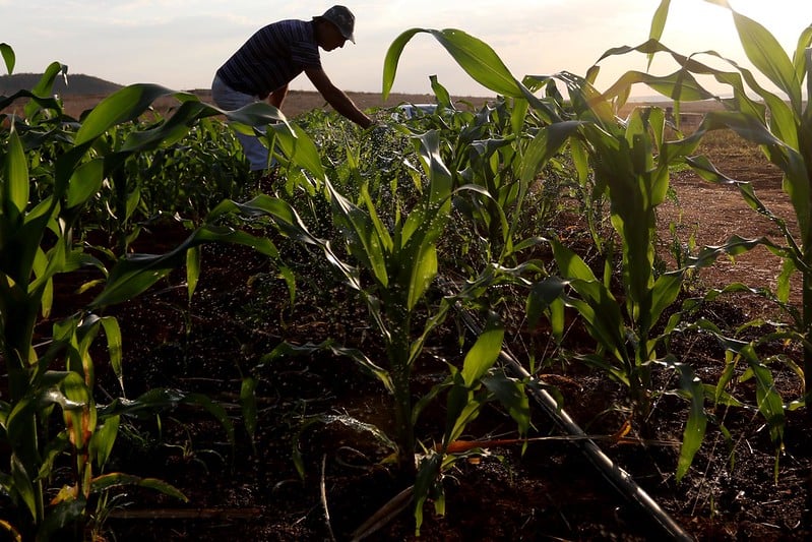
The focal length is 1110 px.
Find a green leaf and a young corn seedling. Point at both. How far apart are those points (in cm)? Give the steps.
Green leaf: at (161, 264), depth ≈ 212.8 cm
Young corn seedling: at (628, 215), depth ≈ 248.3 cm
Gap in the image plane ≈ 97.4 cm
Depth gap = 248.3 − 212.8 = 35.5 cm
Total distance = √(gap in the image plane² + depth gap²) = √(97.4² + 35.5²) = 103.7 cm
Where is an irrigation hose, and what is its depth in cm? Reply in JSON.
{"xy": [586, 442], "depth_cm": 255.9}
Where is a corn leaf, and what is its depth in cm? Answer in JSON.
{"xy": [463, 56], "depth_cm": 238.7}
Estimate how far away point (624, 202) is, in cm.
248.0
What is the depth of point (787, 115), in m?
2.678
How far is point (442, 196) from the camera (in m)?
2.345
